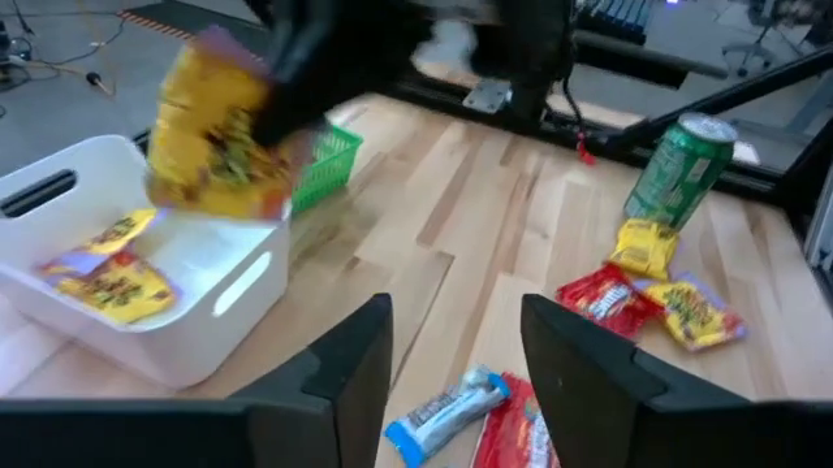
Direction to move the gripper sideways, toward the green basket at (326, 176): left.
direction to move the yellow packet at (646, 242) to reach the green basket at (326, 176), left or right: left
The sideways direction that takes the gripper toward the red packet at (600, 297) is right.
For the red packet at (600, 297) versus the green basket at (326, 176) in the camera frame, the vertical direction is down.
